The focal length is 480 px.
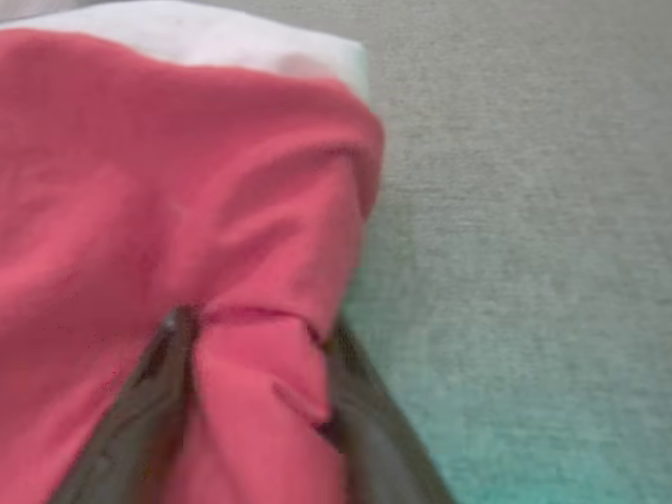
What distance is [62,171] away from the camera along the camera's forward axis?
9.1 cm

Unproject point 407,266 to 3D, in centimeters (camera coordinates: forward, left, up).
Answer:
(11.4, -1.6, -0.3)

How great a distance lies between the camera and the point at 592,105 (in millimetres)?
152

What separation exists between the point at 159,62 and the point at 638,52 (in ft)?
0.506

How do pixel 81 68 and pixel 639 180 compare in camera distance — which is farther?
pixel 639 180

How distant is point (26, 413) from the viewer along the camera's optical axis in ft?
0.251

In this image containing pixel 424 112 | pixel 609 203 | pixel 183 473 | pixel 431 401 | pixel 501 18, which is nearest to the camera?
pixel 183 473

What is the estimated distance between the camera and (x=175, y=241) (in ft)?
0.307

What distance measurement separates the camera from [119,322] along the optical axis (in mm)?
88

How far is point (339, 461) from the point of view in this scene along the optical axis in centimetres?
7.4

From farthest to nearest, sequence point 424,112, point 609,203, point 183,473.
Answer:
1. point 424,112
2. point 609,203
3. point 183,473

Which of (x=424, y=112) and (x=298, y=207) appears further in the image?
(x=424, y=112)

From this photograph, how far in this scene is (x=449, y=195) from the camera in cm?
12.8

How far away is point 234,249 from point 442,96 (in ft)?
0.310

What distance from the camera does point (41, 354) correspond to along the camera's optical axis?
79 mm

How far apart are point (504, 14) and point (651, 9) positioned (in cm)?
5.1

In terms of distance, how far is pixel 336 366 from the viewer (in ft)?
0.280

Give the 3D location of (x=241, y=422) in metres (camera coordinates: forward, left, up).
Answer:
(0.075, 0.015, -0.028)

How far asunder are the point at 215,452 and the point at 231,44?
8.3 cm

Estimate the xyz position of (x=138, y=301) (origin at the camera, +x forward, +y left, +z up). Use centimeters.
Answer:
(9.1, 4.0, -1.0)

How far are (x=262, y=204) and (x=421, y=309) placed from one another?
1.62 inches

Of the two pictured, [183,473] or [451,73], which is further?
[451,73]
